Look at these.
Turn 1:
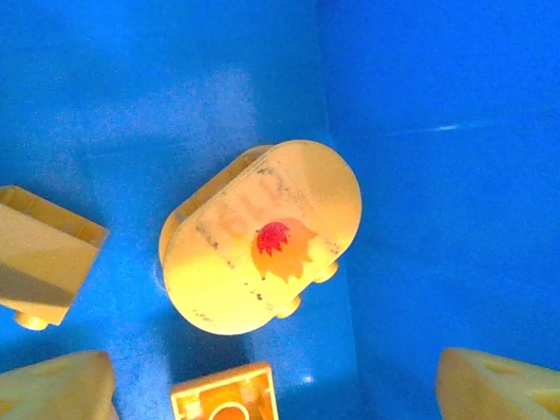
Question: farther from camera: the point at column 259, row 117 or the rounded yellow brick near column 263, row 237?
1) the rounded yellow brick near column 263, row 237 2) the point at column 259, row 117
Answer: 2)

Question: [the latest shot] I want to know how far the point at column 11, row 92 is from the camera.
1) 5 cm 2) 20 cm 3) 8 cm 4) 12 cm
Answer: 4)

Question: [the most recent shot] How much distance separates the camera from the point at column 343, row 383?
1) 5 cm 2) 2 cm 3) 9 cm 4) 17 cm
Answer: 4)

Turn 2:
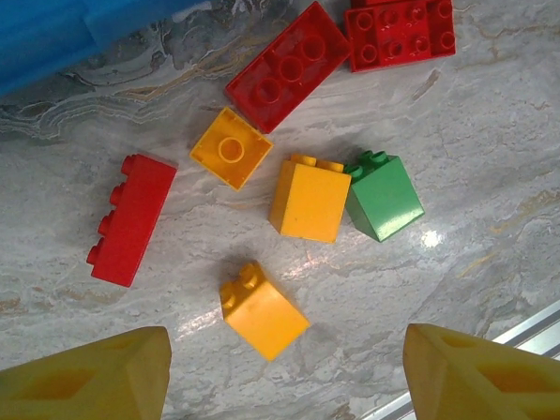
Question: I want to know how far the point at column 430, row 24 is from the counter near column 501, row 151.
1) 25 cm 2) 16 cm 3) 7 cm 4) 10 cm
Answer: 4)

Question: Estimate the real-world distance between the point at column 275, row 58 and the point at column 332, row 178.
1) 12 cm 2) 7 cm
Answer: 2)

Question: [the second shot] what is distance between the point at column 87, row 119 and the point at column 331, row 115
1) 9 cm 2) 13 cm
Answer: 2)

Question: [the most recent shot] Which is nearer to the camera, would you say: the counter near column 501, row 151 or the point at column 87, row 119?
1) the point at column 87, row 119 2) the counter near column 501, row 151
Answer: 1)

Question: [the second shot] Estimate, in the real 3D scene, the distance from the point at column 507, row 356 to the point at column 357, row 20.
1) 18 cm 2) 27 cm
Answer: 1)

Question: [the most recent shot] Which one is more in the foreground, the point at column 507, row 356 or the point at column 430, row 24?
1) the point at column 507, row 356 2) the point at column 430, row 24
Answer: 1)

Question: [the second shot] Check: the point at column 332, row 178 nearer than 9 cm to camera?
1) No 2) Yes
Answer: 1)

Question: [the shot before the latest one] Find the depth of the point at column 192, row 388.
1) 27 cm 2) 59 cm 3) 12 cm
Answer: 3)

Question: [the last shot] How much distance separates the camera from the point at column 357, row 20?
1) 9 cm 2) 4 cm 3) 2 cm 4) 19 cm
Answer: 4)

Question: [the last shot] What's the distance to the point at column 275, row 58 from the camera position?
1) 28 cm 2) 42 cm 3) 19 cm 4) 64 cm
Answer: 3)

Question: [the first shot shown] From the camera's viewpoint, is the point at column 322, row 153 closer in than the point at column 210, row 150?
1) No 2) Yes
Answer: 2)

